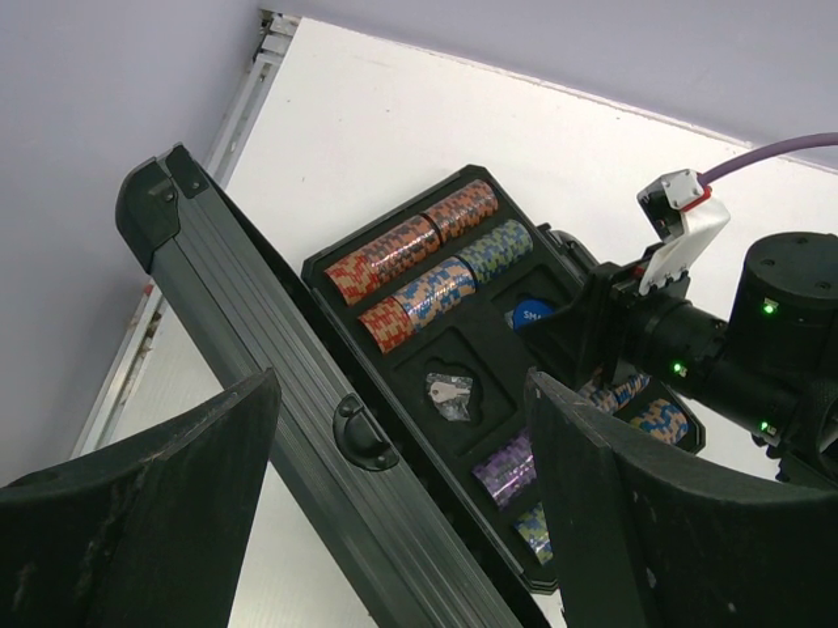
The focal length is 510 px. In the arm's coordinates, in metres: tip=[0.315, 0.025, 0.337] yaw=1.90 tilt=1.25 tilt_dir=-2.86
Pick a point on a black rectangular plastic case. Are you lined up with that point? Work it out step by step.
Black rectangular plastic case: at (376, 470)
Spot straight below the gripper: (385, 422)
Error right in the picture ~ -0.003 m
Error up in the picture ~ -0.018 m
Picture right, in the arm's axes = (cos(yaw), sin(yaw)) = (cos(1.90), sin(1.90)) = (-0.323, 0.946)
Picture up, in the arm's axes = (-sin(yaw), cos(yaw)) = (-0.946, -0.323)
Move = error right * picture right + error up * picture up = -0.003 * (-0.323, 0.946) + (-0.018) * (-0.946, -0.323) = (0.018, 0.003) m
Target = tip + move = (0.315, 0.025) + (0.018, 0.003) = (0.333, 0.028) m
Distance to move = sqrt(0.018**2 + 0.003**2) = 0.018 m
Lined up (within 0.02 m)? 0.018 < 0.02, so yes
